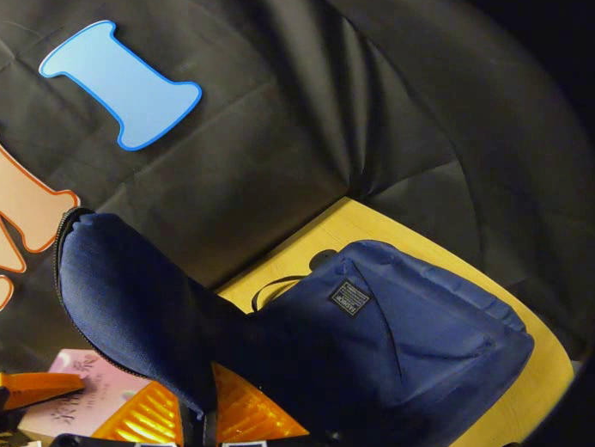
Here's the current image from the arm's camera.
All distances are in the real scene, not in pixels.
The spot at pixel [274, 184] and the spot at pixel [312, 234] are 13.2 cm apart.
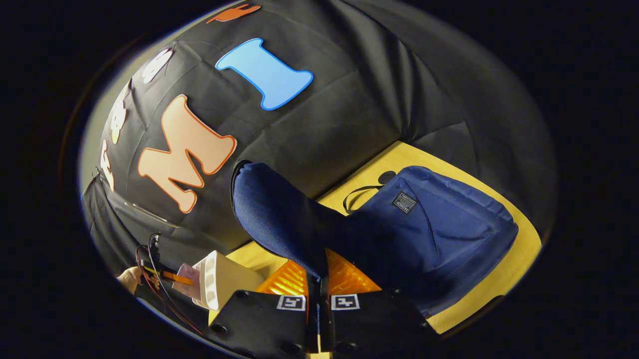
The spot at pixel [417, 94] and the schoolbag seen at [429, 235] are 48.9 cm apart.
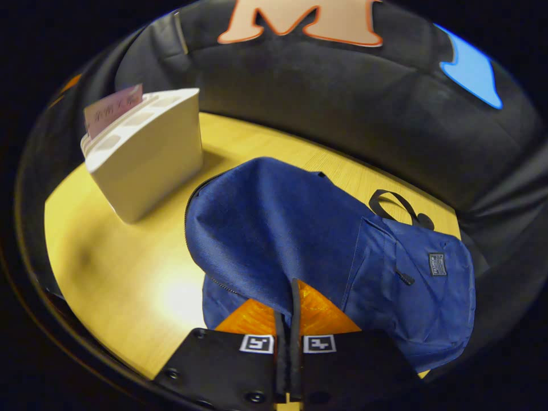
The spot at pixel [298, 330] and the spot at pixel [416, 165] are 45.8 cm apart.
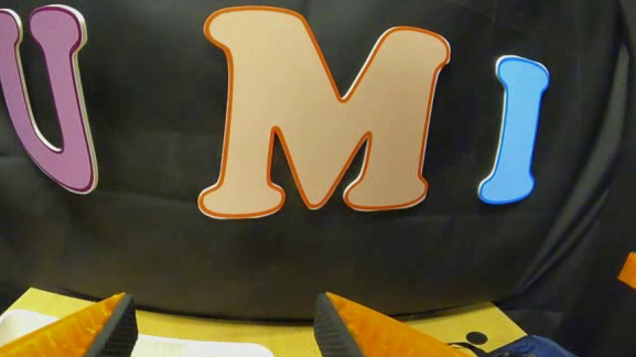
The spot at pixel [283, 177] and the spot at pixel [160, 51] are 23.1 cm apart.
